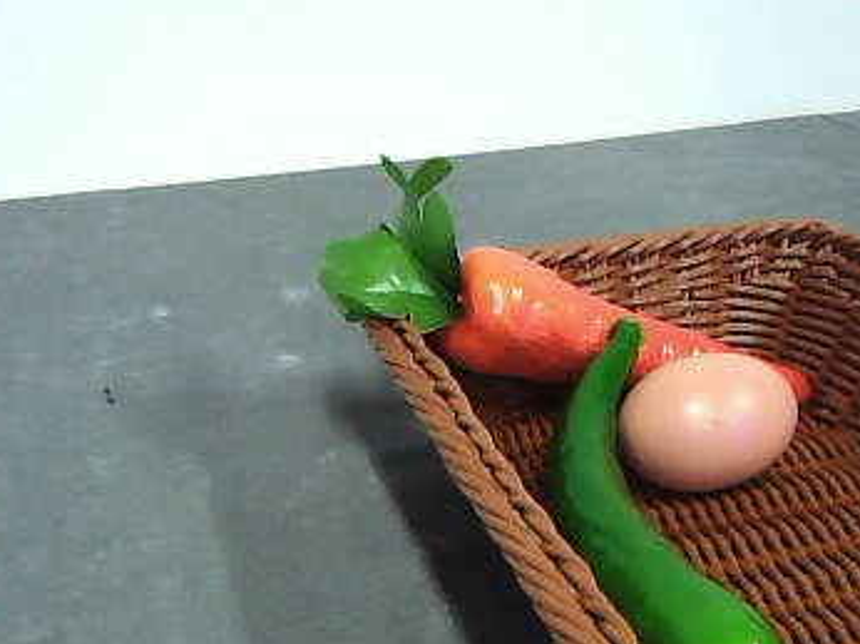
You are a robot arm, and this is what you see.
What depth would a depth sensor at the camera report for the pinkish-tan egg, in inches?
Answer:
13.9 in
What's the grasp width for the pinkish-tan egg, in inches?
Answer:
2.1 in
